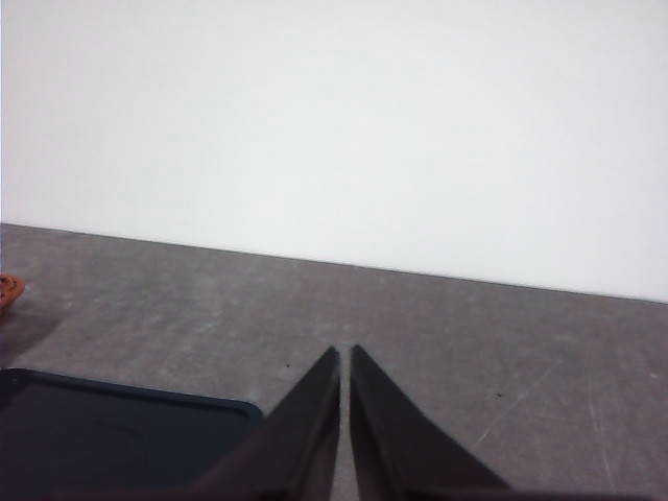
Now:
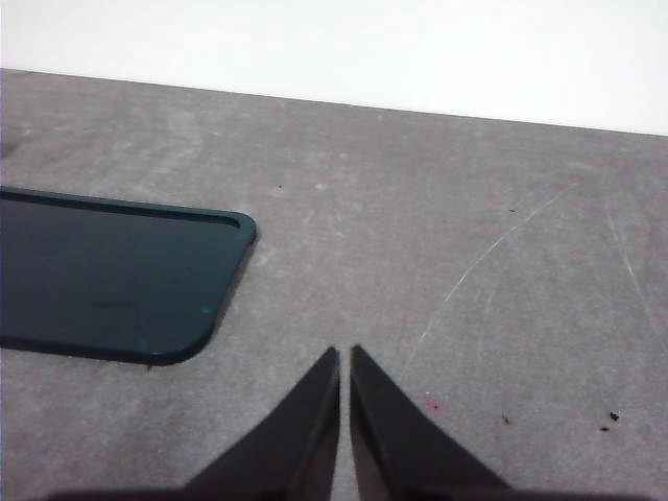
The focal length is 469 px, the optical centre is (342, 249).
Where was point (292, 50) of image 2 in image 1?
[305, 221]
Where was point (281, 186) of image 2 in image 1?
[288, 365]
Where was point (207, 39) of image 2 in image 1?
[232, 211]
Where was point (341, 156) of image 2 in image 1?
[345, 327]
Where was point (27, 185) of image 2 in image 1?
[66, 368]
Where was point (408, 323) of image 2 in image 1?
out of view
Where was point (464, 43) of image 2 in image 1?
[456, 219]
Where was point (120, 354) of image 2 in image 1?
out of view
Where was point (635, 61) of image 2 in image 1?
[611, 236]
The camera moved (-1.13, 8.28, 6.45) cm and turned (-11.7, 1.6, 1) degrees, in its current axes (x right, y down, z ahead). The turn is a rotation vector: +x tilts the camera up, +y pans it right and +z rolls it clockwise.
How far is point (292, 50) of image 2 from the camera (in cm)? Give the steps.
Same point in image 1: (305, 221)
Lens distortion: small
Without the rotation = (305, 221) rotated by (11.7, -1.6, -1) degrees = (289, 123)
Disparity in y = 123 - 50 = 73 px
Pixels from centre = 123 - 249 = -126 px
Depth = (focal length × move down - pixels from centre × move ahead) / disparity = (469 × 8.28 - (-126) × 6.45) / 73 = (3883.32 - (-812.7)) / 73 = 4696.02 / 73 = 64.3 cm
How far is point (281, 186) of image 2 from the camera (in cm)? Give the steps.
Same point in image 1: (288, 365)
Lens distortion: small
Without the rotation = (288, 365) rotated by (11.7, -1.6, -1) degrees = (278, 268)
Disparity in y = 268 - 186 = 82 px
Pixels from centre = 268 - 249 = 19 px
Depth = (focal length × move down - pixels from centre × move ahead) / disparity = (469 × 8.28 - 19 × 6.45) / 82 = (3883.32 - 122.55) / 82 = 3760.77 / 82 = 45.9 cm
